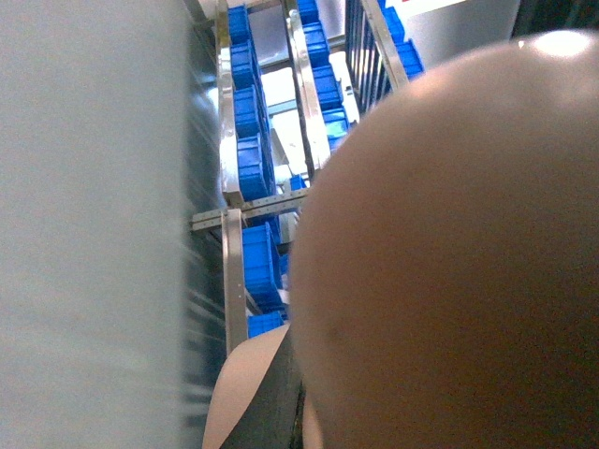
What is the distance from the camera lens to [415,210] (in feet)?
0.172

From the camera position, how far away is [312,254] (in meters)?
0.063

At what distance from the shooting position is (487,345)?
4.8cm

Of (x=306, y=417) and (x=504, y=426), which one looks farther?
(x=306, y=417)

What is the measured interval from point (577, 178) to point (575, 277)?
13mm

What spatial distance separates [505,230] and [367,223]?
0.060 ft

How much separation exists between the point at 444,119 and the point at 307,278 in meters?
0.032

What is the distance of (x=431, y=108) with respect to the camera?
0.184 feet

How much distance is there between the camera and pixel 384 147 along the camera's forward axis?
2.27 inches

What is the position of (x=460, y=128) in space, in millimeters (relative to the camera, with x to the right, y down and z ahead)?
(22, -15, 53)

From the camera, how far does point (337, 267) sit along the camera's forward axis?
58 millimetres

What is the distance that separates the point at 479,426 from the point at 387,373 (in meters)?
0.013

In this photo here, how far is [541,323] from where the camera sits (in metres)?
0.047

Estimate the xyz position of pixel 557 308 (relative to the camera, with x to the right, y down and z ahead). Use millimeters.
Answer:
(31, 9, 47)

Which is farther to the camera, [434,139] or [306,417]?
[306,417]

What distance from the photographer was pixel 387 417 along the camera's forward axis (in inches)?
2.08

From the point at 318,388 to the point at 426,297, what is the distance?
2.4 centimetres

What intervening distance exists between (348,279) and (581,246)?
30 millimetres

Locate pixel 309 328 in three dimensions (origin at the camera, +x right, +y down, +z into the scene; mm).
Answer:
(0, 15, 61)

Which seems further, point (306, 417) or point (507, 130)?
point (306, 417)

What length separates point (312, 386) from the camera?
61 millimetres
